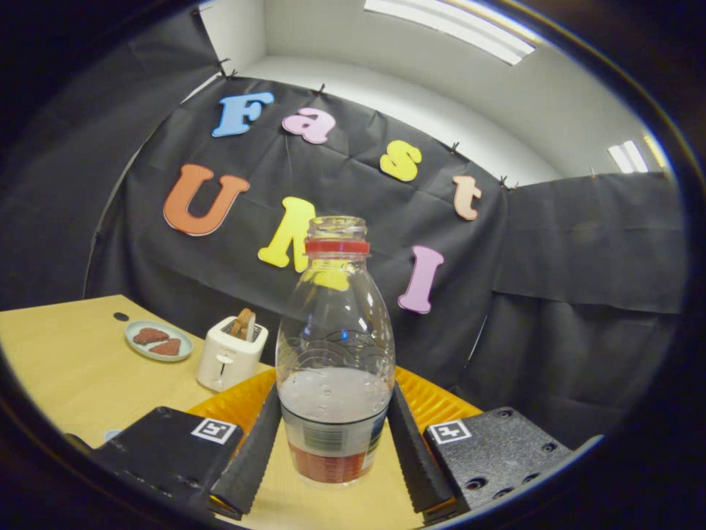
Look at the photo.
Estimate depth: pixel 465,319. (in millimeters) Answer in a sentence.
The depth of pixel 465,319 is 1007 mm.
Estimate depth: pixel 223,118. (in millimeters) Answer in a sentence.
The depth of pixel 223,118 is 779 mm.
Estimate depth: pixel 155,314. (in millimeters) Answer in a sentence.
The depth of pixel 155,314 is 636 mm.
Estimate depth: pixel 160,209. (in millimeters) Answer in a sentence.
The depth of pixel 160,209 is 676 mm.
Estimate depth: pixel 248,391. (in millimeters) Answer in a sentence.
The depth of pixel 248,391 is 97 mm.
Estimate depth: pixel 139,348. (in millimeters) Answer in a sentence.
The depth of pixel 139,348 is 351 mm.
